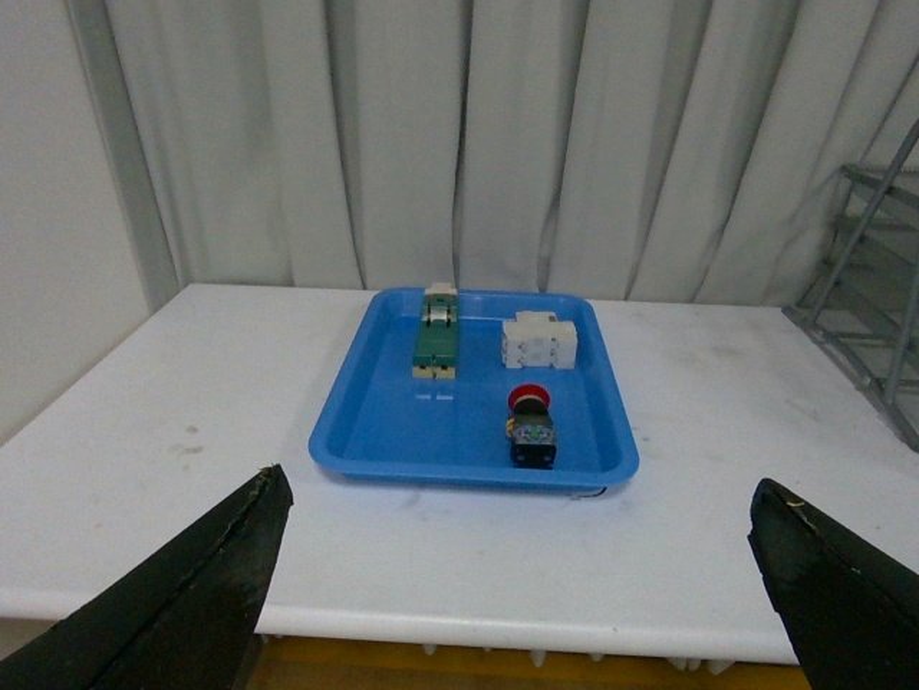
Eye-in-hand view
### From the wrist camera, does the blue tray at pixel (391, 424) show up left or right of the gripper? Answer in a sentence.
From the hand's current position, the blue tray at pixel (391, 424) is to the left.

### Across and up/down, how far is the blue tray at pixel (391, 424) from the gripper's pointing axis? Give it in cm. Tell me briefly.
Move the gripper 7.1 cm left and 25.1 cm down.

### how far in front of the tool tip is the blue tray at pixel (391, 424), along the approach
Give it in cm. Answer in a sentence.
The fingertips would draw even with the blue tray at pixel (391, 424) after a forward move of 34.8 cm.

